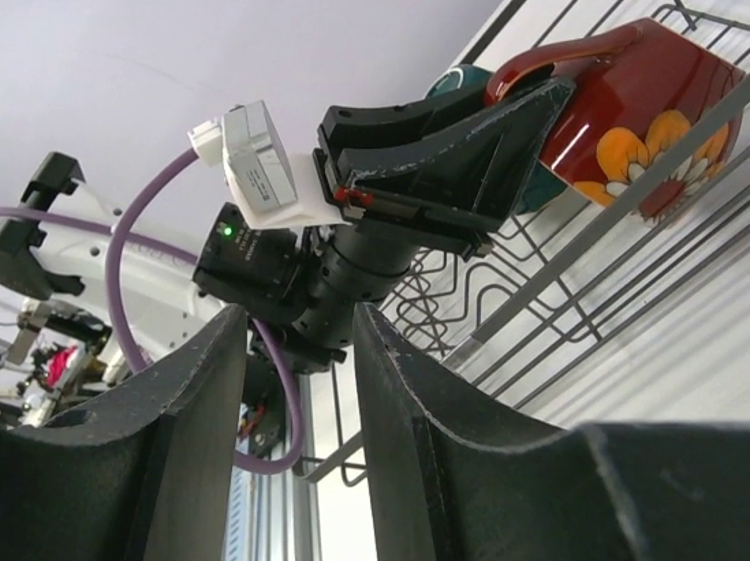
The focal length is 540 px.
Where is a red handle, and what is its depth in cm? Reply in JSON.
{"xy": [611, 42], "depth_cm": 27.6}
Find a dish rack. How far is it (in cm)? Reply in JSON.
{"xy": [600, 315], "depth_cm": 34.3}
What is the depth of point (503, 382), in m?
0.386
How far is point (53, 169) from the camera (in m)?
0.404
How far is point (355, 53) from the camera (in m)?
0.801
